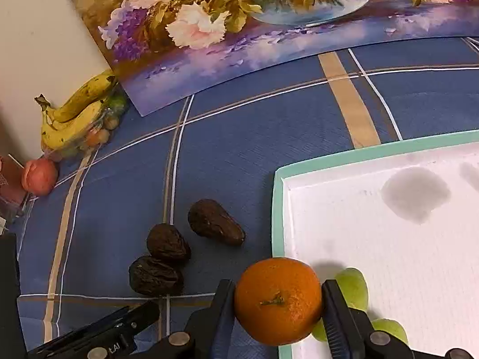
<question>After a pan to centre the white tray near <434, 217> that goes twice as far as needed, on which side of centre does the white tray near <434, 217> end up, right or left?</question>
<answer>left</answer>
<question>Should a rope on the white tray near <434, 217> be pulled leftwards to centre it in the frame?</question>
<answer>yes</answer>
